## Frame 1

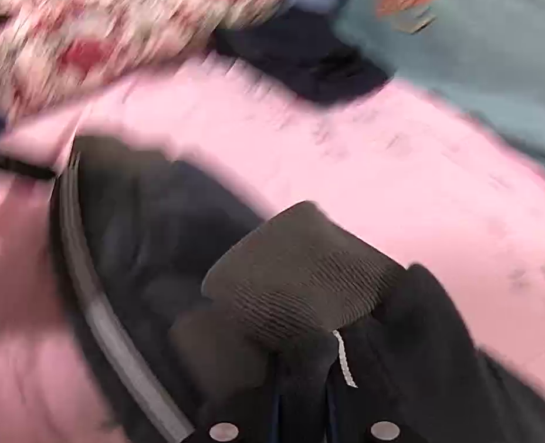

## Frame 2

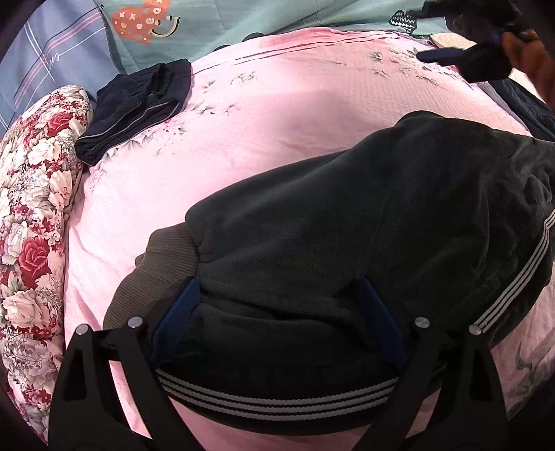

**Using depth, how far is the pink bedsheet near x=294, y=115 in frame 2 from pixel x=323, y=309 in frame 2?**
22.0 centimetres.

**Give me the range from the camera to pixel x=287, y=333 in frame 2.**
9.6 centimetres.

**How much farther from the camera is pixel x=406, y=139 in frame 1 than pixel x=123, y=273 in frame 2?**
32.1 centimetres.

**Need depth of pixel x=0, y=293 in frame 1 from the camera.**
21.2 centimetres.

